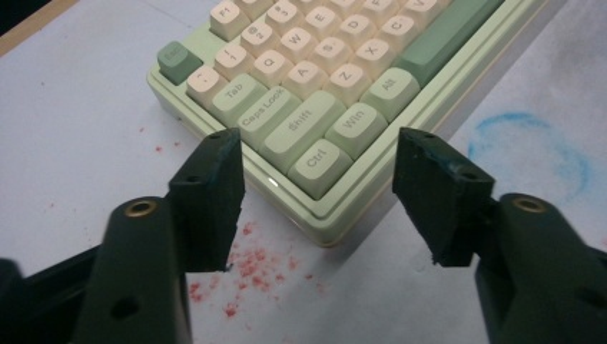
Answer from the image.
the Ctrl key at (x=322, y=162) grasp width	2.1 cm
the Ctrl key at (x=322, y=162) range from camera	12.3 cm
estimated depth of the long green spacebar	14.0 cm
